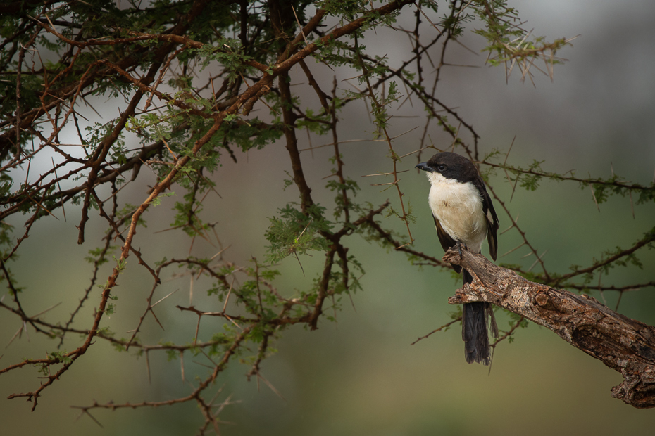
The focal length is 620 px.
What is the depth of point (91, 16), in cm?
51.1
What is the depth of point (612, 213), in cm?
79.2
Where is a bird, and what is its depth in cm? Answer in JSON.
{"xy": [469, 230], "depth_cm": 58.8}
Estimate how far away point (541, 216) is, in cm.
79.8
